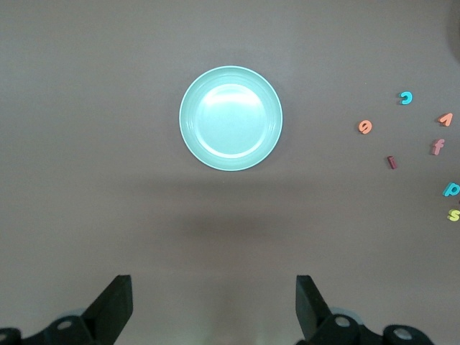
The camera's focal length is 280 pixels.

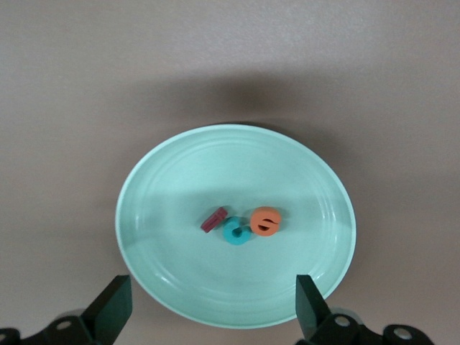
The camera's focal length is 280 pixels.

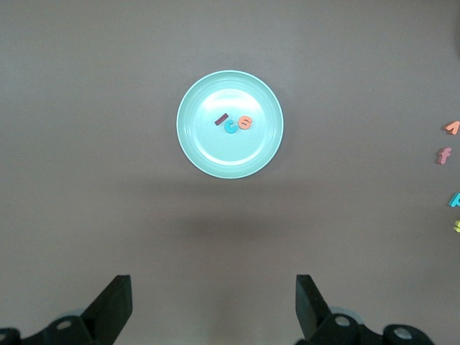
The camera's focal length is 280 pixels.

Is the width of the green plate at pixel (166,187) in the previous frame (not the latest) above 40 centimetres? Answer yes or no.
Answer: no
